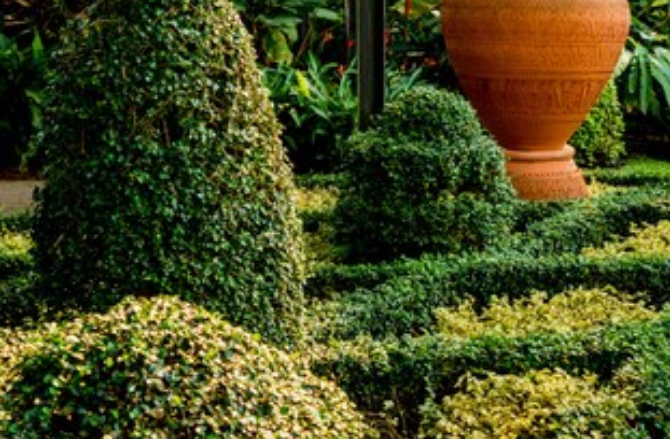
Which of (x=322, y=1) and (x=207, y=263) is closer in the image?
(x=207, y=263)

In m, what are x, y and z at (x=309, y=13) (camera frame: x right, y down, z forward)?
(-0.22, -1.74, 9.27)

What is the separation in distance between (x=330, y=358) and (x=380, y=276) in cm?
130

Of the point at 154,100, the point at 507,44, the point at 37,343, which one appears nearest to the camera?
the point at 37,343

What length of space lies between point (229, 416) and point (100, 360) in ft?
0.92

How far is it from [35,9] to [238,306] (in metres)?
6.37

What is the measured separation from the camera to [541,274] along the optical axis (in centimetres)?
492

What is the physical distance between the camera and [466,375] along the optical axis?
147 inches

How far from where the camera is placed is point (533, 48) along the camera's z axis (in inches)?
261

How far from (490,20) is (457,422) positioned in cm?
369

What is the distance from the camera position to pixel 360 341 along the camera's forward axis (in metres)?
3.85

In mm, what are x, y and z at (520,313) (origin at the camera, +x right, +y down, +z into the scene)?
(762, 383, 4665)

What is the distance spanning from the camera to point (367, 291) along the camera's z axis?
4737 millimetres

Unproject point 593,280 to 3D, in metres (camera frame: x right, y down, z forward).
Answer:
(1.13, 0.26, 4.97)

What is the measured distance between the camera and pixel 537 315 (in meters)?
4.65

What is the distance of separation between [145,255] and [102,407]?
1067 mm

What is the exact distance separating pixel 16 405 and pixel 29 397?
1.4 inches

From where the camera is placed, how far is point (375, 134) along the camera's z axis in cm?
543

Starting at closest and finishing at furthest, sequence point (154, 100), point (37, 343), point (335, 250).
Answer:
point (37, 343), point (154, 100), point (335, 250)

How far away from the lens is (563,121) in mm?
6866

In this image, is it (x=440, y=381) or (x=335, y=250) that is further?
(x=335, y=250)

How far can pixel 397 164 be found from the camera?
207 inches

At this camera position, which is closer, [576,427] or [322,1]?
[576,427]
